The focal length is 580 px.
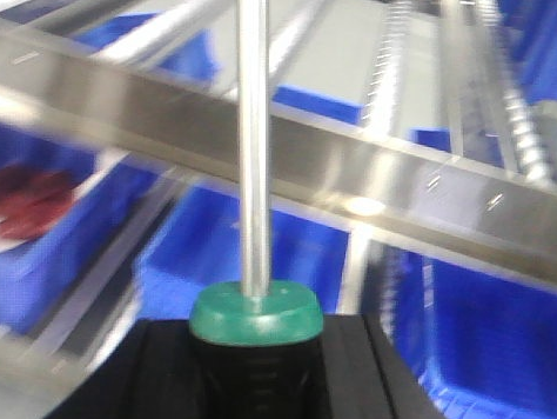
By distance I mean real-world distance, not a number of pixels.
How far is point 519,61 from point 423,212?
35.6 cm

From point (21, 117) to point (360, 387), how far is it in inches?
22.75

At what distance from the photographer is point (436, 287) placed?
1135 millimetres

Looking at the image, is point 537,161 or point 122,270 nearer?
point 537,161

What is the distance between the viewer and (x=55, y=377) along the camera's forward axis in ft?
3.110

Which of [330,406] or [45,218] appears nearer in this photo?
[330,406]

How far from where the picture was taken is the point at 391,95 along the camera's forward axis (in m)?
0.724

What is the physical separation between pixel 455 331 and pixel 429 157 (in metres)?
0.658

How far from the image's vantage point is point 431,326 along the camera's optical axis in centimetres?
92.6

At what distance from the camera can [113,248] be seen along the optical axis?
1105 millimetres

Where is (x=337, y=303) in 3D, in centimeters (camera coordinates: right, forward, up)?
(10.8, 106.7, -17.1)

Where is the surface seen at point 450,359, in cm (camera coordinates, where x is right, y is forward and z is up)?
(29.9, 102.9, -26.1)

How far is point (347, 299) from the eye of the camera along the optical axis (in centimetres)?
107.5

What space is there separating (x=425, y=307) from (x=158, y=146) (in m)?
0.575

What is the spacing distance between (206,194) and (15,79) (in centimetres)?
57.4

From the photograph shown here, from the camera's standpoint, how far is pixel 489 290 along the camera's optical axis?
1138mm

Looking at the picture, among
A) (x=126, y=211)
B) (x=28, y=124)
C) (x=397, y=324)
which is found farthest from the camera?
(x=126, y=211)

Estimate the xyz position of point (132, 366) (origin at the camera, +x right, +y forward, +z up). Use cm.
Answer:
(-2.4, 9.4, -2.5)

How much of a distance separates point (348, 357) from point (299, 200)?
1.535 feet

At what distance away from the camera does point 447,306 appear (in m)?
1.118

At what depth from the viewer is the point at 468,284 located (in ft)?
3.704

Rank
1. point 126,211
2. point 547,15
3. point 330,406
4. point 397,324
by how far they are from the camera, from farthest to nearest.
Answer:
1. point 126,211
2. point 397,324
3. point 547,15
4. point 330,406
